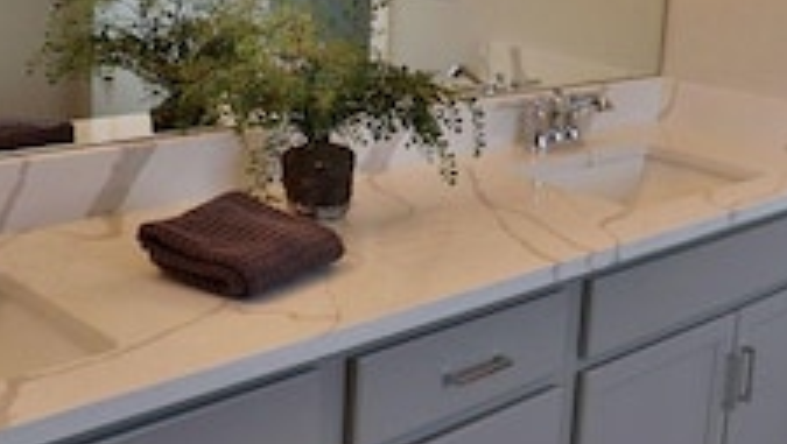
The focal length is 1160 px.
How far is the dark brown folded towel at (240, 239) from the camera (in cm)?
139.0
